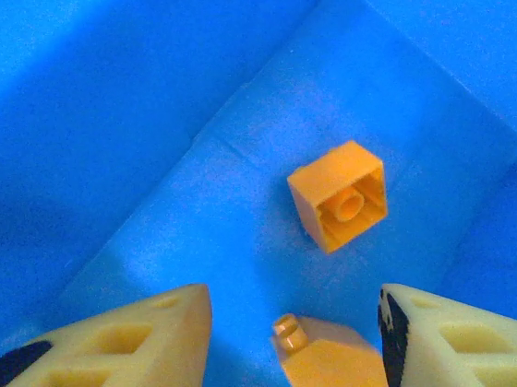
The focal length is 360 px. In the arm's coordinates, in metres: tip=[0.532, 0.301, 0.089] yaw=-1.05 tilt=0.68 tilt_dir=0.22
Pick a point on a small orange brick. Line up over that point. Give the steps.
Small orange brick: at (326, 360)
Going straight down, the gripper lands at: (259, 277)
Error right in the picture ≈ 0.020 m
Error up in the picture ≈ -0.027 m
Picture right, in the arm's axes = (cos(yaw), sin(yaw)) = (cos(-1.05), sin(-1.05)) = (0.498, -0.867)
Picture up, in the arm's axes = (-sin(yaw), cos(yaw)) = (0.867, 0.498)
Move = error right · picture right + error up · picture up = 0.020 · (0.498, -0.867) + (-0.027) · (0.867, 0.498) = (-0.013, -0.031) m
New position = tip + move = (0.532, 0.301) + (-0.013, -0.031) = (0.519, 0.270) m
Distance to move = √((-0.013)² + (-0.031)²) = 0.034 m
Lined up already (within 0.02 m)? 0.034 ≥ 0.02, so no
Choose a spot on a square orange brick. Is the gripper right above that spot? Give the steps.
Square orange brick: at (339, 194)
Going straight down, the gripper lands at: (259, 277)
Error right in the picture ≈ 0.025 m
Error up in the picture ≈ 0.032 m
Picture right, in the arm's axes = (cos(yaw), sin(yaw)) = (cos(-1.05), sin(-1.05)) = (0.498, -0.867)
Picture up, in the arm's axes = (-sin(yaw), cos(yaw)) = (0.867, 0.498)
Move = error right · picture right + error up · picture up = 0.025 · (0.498, -0.867) + 0.032 · (0.867, 0.498) = (0.040, -0.006) m
New position = tip + move = (0.532, 0.301) + (0.040, -0.006) = (0.572, 0.295) m
Distance to move = √(0.040² + (-0.006)²) = 0.040 m
Lined up (within 0.02 m)? 0.040 ≥ 0.02, so no
